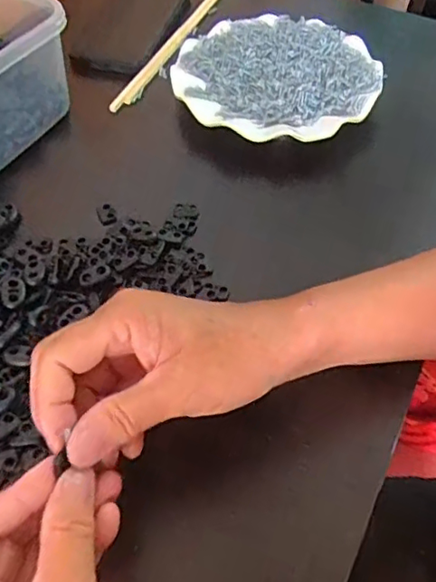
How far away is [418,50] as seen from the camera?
0.548m

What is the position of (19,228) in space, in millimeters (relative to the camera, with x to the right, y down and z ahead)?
(-148, -47, 438)

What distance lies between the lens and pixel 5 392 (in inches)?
13.25

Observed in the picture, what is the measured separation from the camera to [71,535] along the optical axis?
24.3 cm

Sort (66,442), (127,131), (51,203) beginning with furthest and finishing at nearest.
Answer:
(127,131), (51,203), (66,442)

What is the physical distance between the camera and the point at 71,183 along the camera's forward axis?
467mm

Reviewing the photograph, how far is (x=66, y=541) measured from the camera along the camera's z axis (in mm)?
241

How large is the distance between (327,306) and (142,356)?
0.307ft

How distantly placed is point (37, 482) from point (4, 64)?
328 millimetres

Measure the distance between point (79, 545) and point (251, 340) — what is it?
0.109 meters

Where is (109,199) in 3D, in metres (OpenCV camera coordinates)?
(-0.083, -0.071, 0.447)

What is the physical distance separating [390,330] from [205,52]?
0.345 meters

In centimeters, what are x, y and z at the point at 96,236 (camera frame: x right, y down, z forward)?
(-8.7, -4.0, 41.8)

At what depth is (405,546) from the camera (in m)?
0.439

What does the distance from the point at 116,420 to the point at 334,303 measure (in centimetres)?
11.8

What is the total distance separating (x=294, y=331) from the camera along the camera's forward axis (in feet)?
0.909

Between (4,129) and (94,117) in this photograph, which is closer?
(4,129)

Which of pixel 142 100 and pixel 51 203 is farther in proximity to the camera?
pixel 142 100

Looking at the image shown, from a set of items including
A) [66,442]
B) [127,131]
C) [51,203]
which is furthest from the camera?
[127,131]

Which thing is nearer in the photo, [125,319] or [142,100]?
[125,319]

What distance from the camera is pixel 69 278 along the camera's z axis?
385 mm

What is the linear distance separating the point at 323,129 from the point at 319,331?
0.234 metres

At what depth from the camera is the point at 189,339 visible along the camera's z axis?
0.262m
